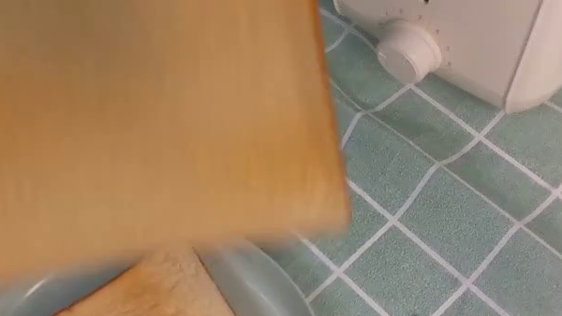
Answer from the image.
Which one's further back, the spot at pixel column 427, row 37 or the spot at pixel column 279, row 179? Answer in a sentence. Answer: In this photo, of the spot at pixel column 427, row 37 and the spot at pixel column 279, row 179, the more distant one is the spot at pixel column 427, row 37.
Is the spot at pixel column 135, row 0 or is the spot at pixel column 325, row 299 the farther one from the camera? Answer in a sentence. Answer: Comparing the spot at pixel column 325, row 299 and the spot at pixel column 135, row 0, the more distant object is the spot at pixel column 325, row 299.
Which lies at a shorter distance from the camera: the spot at pixel column 350, row 166 or the spot at pixel column 306, row 85? Answer in a sentence. Answer: Of the spot at pixel column 350, row 166 and the spot at pixel column 306, row 85, the lower depth value goes to the spot at pixel column 306, row 85.
What distance separates the spot at pixel column 306, row 85 from the spot at pixel column 49, row 93? Answer in a sentence. Answer: The vector from the spot at pixel column 306, row 85 to the spot at pixel column 49, row 93 has a length of 5.8 cm.
